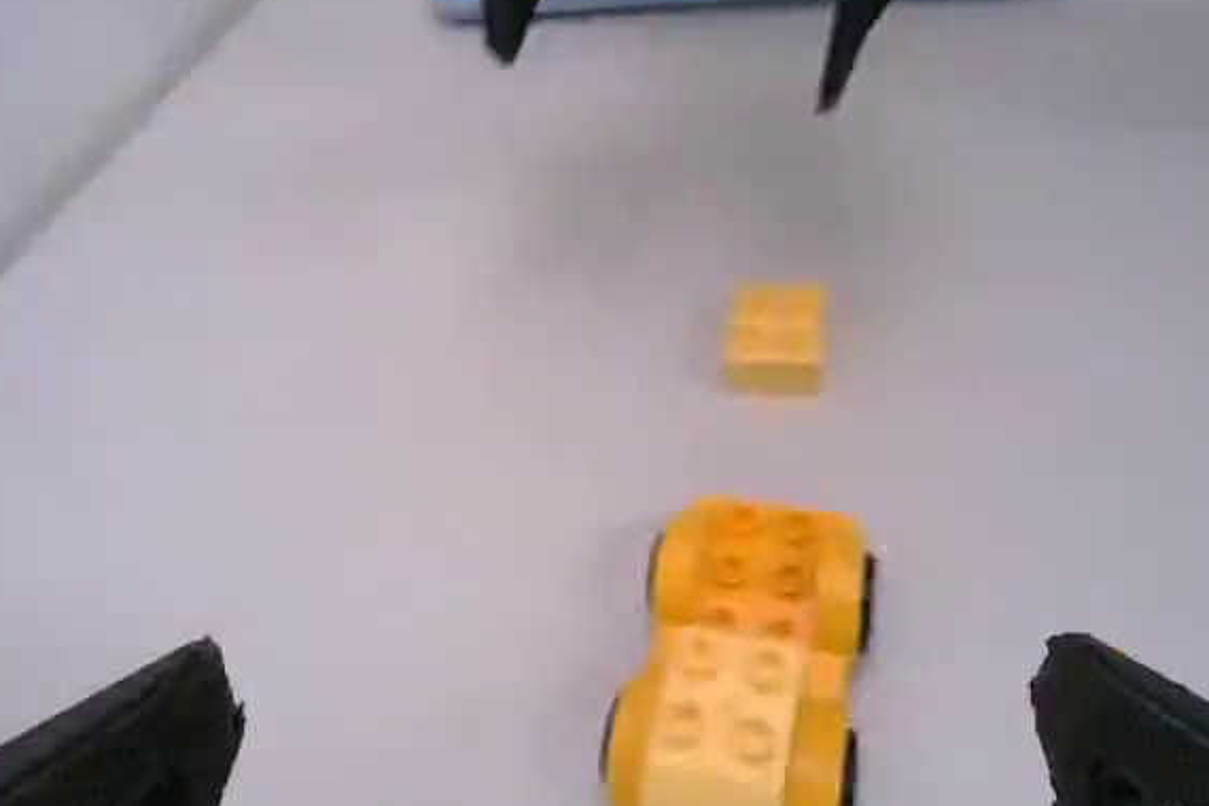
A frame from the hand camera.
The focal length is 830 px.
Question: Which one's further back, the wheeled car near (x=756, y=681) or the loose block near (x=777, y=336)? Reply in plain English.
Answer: Of the wheeled car near (x=756, y=681) and the loose block near (x=777, y=336), the more remote from the camera is the loose block.

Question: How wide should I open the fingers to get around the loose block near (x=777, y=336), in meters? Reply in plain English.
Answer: A gripper closing on the loose block near (x=777, y=336) needs an opening of about 0.035 m.

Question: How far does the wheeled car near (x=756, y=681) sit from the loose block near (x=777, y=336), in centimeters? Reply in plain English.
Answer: Straight-line distance, the loose block near (x=777, y=336) to the wheeled car near (x=756, y=681): 12.4 cm.

